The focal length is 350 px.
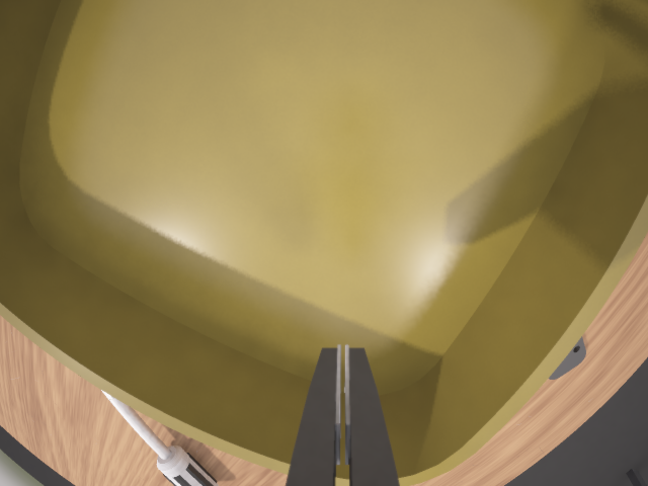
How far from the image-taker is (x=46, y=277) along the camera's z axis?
0.378 ft

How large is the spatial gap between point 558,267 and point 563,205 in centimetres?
2.3

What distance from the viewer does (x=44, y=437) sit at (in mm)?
210

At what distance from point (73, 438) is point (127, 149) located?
0.246m

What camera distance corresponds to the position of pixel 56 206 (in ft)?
0.409

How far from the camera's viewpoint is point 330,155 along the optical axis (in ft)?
0.360

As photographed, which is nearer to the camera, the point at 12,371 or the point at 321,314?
the point at 321,314

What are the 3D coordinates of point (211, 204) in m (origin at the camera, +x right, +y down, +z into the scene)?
(-0.040, -0.014, 0.119)

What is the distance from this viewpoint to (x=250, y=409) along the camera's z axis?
0.376 ft

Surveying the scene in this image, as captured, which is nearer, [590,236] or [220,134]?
[590,236]

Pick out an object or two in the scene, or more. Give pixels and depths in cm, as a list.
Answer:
- tray (313, 197): 11.5 cm
- screwdriver (169, 457): 16.2 cm

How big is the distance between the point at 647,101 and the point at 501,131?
0.052 metres

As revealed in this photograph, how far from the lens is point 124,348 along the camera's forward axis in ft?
0.362

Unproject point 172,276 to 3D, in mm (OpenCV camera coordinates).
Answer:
(-61, 14, 130)

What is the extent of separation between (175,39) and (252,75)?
0.033 meters

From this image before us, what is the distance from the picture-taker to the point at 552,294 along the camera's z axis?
86 millimetres

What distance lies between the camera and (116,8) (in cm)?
9.5

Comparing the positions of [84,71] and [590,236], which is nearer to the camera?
[590,236]
